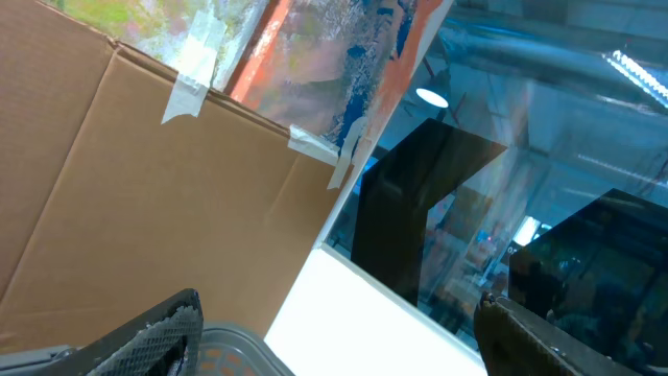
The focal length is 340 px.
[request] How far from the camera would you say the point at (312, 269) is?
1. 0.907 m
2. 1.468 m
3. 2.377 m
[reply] 1
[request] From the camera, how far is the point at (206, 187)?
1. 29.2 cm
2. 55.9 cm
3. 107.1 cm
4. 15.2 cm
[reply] 2
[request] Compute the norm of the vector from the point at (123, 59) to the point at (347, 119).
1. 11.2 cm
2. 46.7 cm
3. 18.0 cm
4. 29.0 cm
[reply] 2
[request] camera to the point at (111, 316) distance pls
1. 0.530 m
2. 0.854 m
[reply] 1
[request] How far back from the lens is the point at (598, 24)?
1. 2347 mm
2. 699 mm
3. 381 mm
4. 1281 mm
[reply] 2
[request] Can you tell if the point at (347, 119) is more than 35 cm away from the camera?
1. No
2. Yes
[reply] 2
